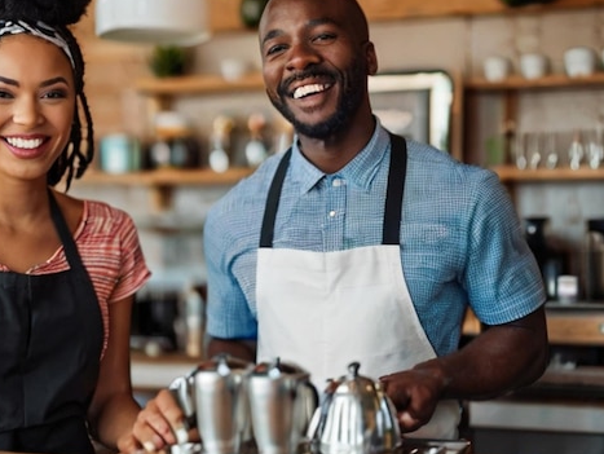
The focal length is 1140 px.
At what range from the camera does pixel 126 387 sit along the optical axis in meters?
2.30

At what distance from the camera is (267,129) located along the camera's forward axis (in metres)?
5.24

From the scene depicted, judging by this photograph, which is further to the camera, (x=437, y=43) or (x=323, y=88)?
(x=437, y=43)

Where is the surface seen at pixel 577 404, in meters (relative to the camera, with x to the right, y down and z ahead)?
(0.96, 0.62, 4.00)

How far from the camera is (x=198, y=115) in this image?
5.42 m

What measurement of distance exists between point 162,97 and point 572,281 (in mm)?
2162

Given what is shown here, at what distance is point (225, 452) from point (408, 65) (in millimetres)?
3579

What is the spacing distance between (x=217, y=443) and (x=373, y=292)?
740mm

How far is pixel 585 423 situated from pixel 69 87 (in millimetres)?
2471

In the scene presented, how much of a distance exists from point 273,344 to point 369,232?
1.01 ft

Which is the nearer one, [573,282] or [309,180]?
[309,180]

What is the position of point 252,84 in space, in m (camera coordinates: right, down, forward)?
(-0.22, -0.64, 5.12)

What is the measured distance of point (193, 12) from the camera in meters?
3.55

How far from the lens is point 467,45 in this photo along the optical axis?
4.95 m

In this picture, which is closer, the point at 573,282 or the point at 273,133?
the point at 573,282

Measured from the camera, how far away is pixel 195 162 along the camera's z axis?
209 inches

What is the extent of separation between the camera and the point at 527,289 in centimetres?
228

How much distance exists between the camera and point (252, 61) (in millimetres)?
5278

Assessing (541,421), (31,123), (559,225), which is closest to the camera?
(31,123)

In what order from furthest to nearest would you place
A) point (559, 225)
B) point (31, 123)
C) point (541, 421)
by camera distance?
point (559, 225) > point (541, 421) > point (31, 123)

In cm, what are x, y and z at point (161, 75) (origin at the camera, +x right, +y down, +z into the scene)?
(-66, -71, 530)

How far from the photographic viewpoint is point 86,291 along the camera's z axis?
7.21 ft

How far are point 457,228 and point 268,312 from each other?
0.43m
